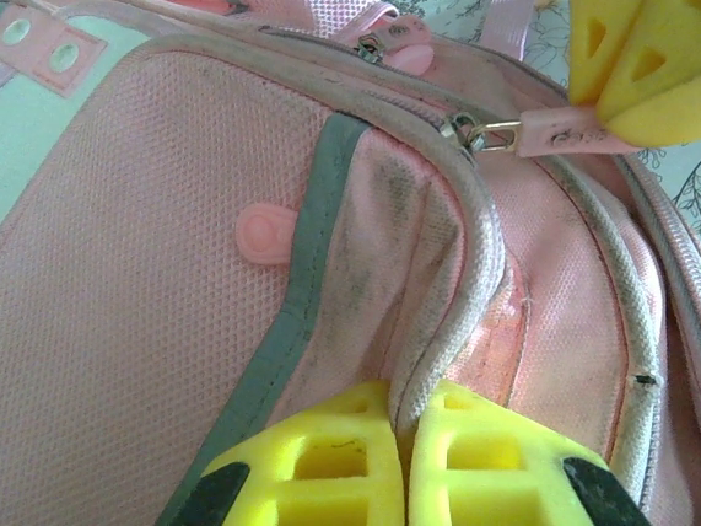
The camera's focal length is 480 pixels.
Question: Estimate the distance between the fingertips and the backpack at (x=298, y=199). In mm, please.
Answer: 50

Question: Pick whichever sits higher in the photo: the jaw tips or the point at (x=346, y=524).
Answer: the jaw tips

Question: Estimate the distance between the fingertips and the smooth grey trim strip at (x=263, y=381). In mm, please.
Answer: 31

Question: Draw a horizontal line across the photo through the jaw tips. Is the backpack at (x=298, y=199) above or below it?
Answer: above

